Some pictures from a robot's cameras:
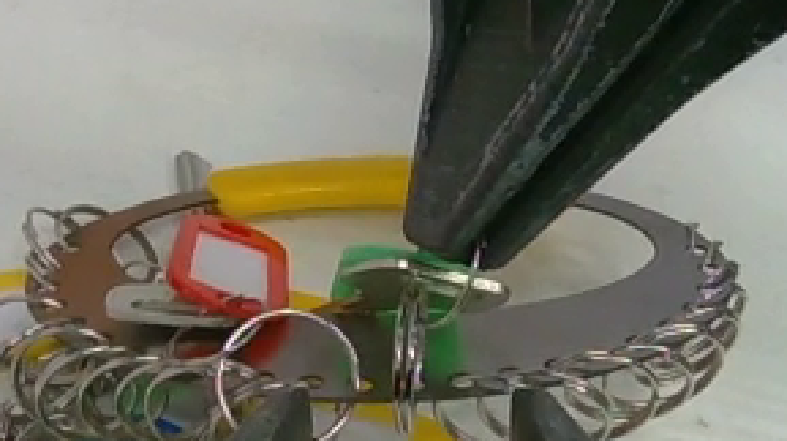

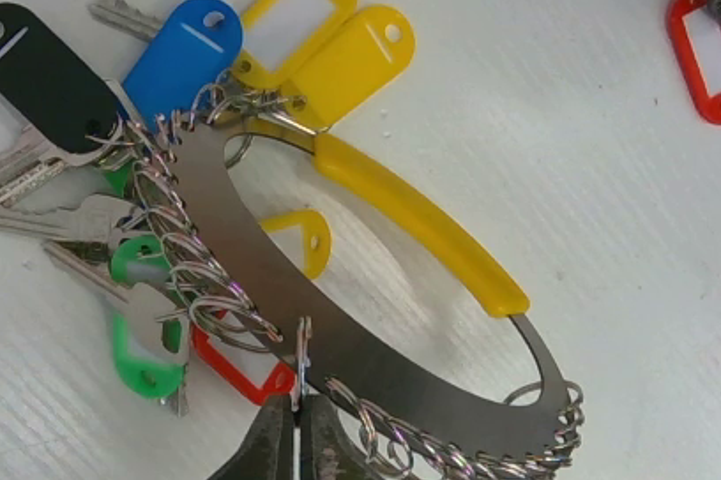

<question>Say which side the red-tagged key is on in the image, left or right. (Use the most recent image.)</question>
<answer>Right.</answer>
